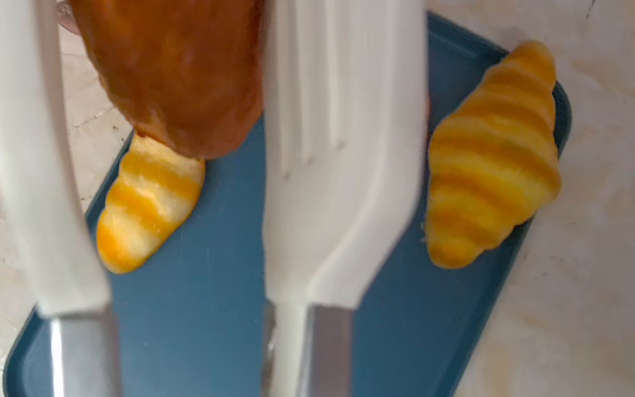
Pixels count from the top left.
Of the two, the spot at pixel <145, 254> and the spot at pixel <501, 385>, which one is farther back?
Answer:
the spot at pixel <501, 385>
how far away is the spot at pixel <584, 333> from the camera in this shot
Say it as you would aloud.
Answer:
thirty-nine centimetres
Estimate the distance from the camera to the spot at pixel <200, 185>. Say it as you would aloud.
Answer:
thirty-four centimetres
depth check: the spot at pixel <469, 77> vs the spot at pixel <112, 364>, which is farther
Answer:
the spot at pixel <469, 77>
Can you tell how far the spot at pixel <483, 375> is from the camera? Say it as you would aloud.
Answer:
thirty-eight centimetres
